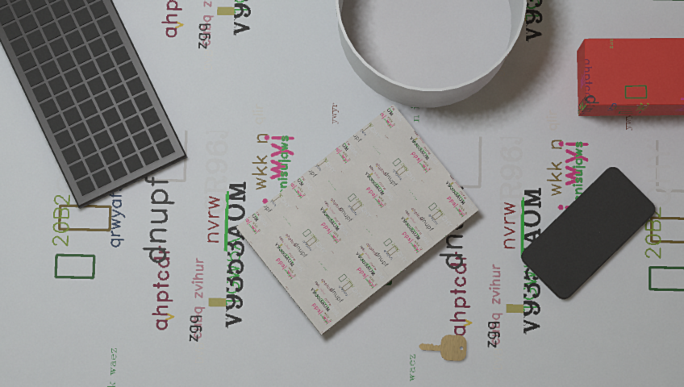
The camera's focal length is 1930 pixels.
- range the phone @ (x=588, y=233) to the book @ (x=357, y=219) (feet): 0.8
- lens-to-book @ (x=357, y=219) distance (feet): 6.8
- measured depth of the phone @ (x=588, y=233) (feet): 6.9
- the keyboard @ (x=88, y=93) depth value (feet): 6.9
